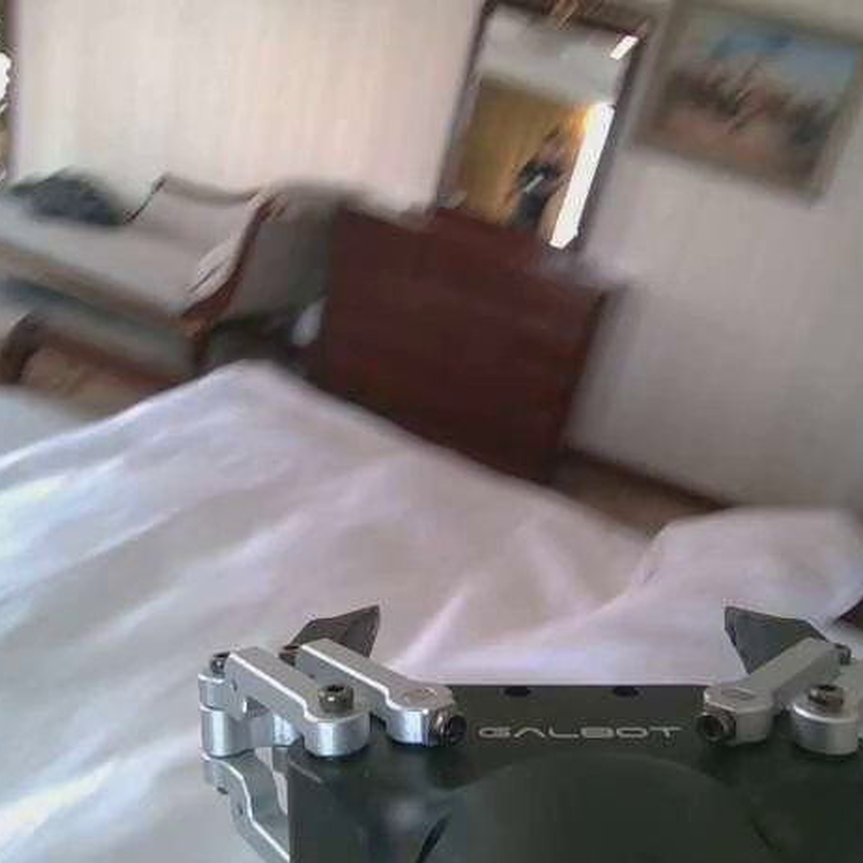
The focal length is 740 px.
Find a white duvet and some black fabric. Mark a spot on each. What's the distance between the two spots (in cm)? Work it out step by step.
White duvet: pixel (238, 509), depth ~ 108.0 cm
Black fabric: pixel (68, 197), depth ~ 311.4 cm
Gap across the image ~ 192.1 cm
Depth gap = 311.4 - 108.0 = 203.4 cm
Distance = sqrt(gap across the image**2 + depth gap**2) = sqrt(192.1**2 + 203.4**2) = 279.8 cm
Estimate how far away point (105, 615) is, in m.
0.814
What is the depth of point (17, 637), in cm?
74.7
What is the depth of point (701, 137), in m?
2.779
